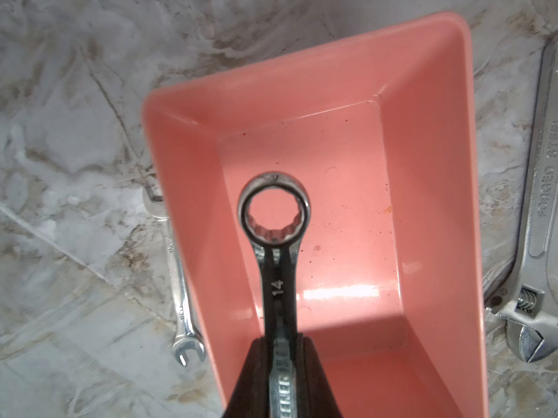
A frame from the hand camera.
Q1. Which is the more distant of the dark steel combination wrench located at (274, 253) and the point at (526, 286)? Reply in plain English.
A1. For the dark steel combination wrench located at (274, 253) versus the point at (526, 286), the deeper object is the point at (526, 286).

Q2. Depth reading at the point at (73, 254)? Round it. Reply in plain English.
A2. The image puts the point at (73, 254) at a depth of 9 inches.

Q3. Under 3.8 inches from the camera, the point at (234, 135)? Write 1 for yes and 0 for no.
A3. 0

Q4. Estimate the distance from the camera to the point at (321, 349). Round it. Reply in plain English.
A4. From where the picture was taken, the point at (321, 349) is about 9 inches away.

Q5. What distance separates the dark steel combination wrench located at (274, 253) from the point at (113, 122)? Round it. Reply in plain English.
A5. The actual distance between the dark steel combination wrench located at (274, 253) and the point at (113, 122) is close to 8 inches.

Q6. If I drew a straight line from the point at (112, 363) to the point at (526, 286), how long would it be? Round it. Reply in plain English.
A6. Going straight from the point at (112, 363) to the point at (526, 286) covers 15 inches.

Q7. What distance separates the point at (113, 122) from the camera? Round it. Reply in plain English.
A7. The camera sees the point at (113, 122) at a depth of 8 inches.

